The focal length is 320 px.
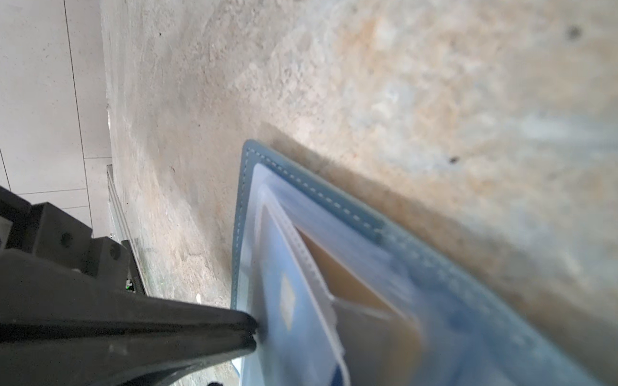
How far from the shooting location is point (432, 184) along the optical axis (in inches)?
2.67

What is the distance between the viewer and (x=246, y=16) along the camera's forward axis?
0.12 meters

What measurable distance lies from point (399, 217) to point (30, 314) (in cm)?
9.7

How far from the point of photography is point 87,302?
79 mm

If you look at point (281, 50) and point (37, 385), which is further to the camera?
point (281, 50)

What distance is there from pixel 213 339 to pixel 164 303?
0.02 metres

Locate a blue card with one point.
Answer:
[300,330]

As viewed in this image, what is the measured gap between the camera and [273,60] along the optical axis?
0.345ft

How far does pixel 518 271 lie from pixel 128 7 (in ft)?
1.08

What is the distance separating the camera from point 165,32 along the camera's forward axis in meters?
0.19

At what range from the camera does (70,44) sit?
17.98 inches

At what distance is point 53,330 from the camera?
0.247 ft

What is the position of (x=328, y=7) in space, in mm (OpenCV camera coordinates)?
(4, -43, 85)

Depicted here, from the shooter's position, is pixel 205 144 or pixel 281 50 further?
pixel 205 144

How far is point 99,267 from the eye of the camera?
0.418 ft

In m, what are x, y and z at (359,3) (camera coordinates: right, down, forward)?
(0.010, -0.039, 0.078)

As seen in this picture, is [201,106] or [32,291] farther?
[201,106]

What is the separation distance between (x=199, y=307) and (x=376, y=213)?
5.5 centimetres
